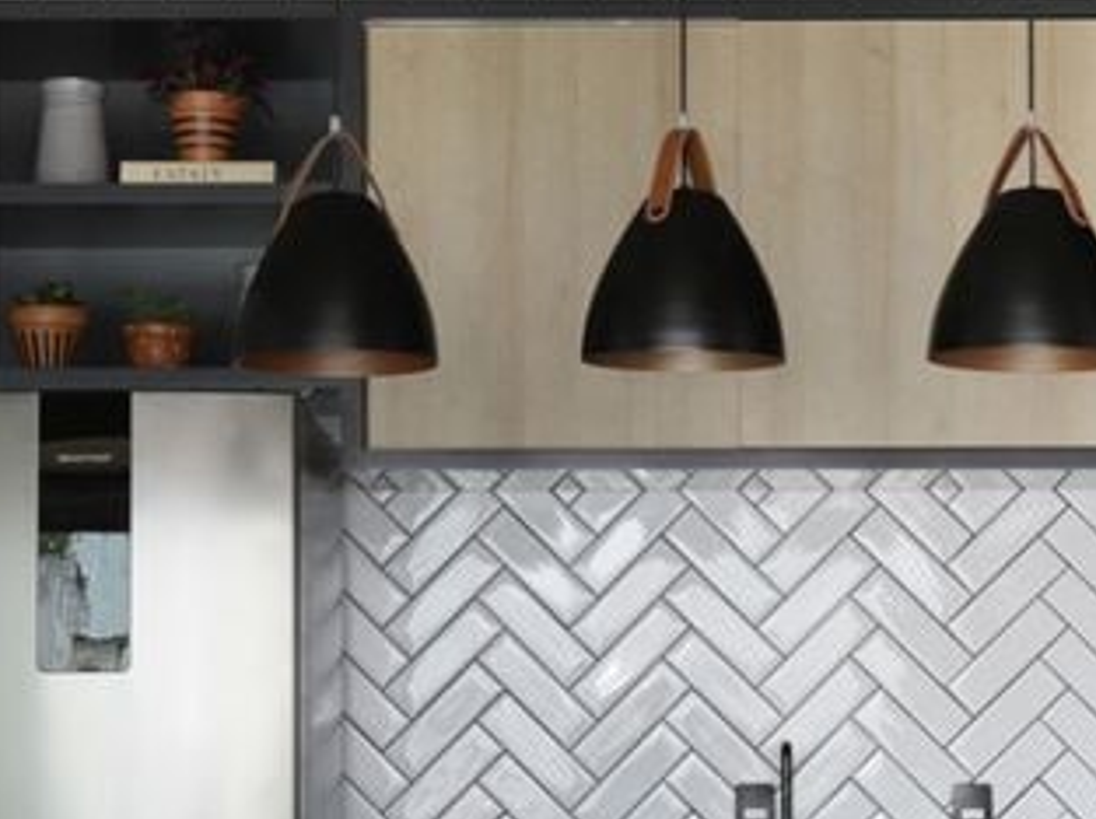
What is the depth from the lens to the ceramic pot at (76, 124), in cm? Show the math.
Edge pixels: (72, 76), (72, 187)
Real size across the view ≈ 21.4 cm
Size in the image = 187 - 76 = 111 px
Focal length ≈ 2300 px
Depth = focal length · real size / size in the image = 2300 · 21.4 / 111 = 443.4 cm
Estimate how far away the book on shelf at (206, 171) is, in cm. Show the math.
Edge pixels: (116, 172), (277, 172)
Real size across the view ≈ 30.6 cm
Size in the image = 277 - 116 = 161 px
Depth = focal length · real size / size in the image = 2300 · 30.6 / 161 = 437.1 cm
